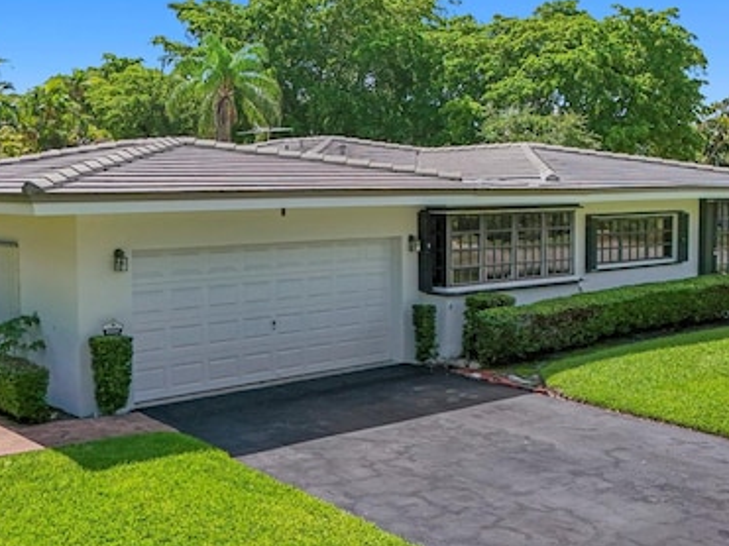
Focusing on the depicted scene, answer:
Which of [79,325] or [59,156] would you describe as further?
[59,156]

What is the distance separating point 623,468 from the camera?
9.13 metres

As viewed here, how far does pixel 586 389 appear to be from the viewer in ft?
40.8

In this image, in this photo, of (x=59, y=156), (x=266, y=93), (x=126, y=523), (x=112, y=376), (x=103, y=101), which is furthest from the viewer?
(x=103, y=101)

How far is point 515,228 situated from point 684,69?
23900 millimetres

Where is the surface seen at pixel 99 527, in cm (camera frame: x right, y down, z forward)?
(-221, 211, 710)

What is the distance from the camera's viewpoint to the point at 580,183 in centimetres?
1674

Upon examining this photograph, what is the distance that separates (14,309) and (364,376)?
5466 mm

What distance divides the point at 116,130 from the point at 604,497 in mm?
34145

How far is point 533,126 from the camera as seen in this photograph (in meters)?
30.4

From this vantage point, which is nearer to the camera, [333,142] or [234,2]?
[333,142]

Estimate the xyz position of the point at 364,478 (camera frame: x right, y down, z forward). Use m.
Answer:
(0.00, 2.09, 8.74)

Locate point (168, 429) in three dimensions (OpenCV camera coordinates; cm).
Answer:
(-242, 191, 1047)

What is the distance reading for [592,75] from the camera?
106ft

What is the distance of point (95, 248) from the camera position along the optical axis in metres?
11.0

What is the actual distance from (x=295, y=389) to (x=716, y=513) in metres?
6.42

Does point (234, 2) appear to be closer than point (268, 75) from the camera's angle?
No

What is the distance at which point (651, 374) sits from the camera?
13322 millimetres

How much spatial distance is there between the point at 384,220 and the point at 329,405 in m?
3.70

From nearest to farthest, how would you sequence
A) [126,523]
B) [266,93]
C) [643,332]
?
[126,523]
[643,332]
[266,93]

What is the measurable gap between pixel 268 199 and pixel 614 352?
7.09 metres

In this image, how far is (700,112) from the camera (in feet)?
122

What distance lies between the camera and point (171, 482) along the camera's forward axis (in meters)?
8.26
